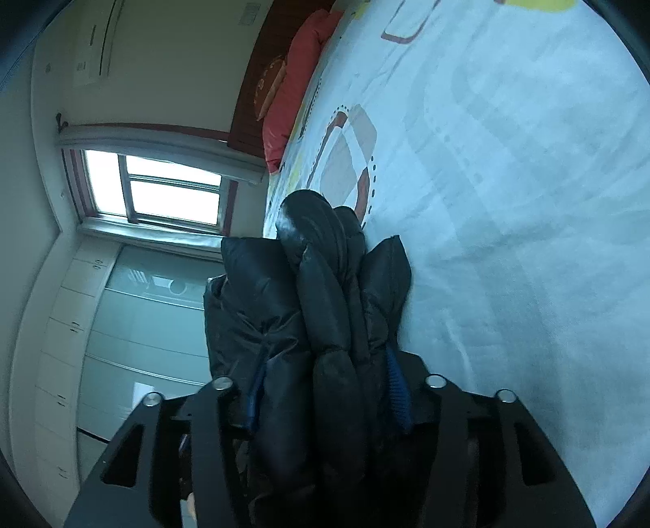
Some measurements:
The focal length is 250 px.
How far from the camera would you say the spot at [182, 282] is? (in cm) No need to be exact. Spell it out.
Answer: two hundred twenty-four centimetres
how far away is the spot at [251, 389] from the camera in this shot
(in cm) No need to be exact. Spell it out.
Answer: eight centimetres
what depth is the spot at [185, 365] at
(in cm) No need to be exact. Spell it out.
Answer: one hundred eighty-one centimetres
What's the z-distance of the spot at [120, 258] from the camera? (in cm) No need to be exact. Spell it out.
Answer: two hundred three centimetres
How far from the camera would you say the spot at [254, 73] is? (in cm) No need to be exact. Spell it out.
Answer: one hundred thirteen centimetres
Guess how far the spot at [321, 314] is from the lens. (in cm) No need to be exact. Spell it out.
Answer: eleven centimetres
What's the depth to the spot at [438, 198]? (in cm) No need to be exact. Spell it out.
Answer: thirteen centimetres
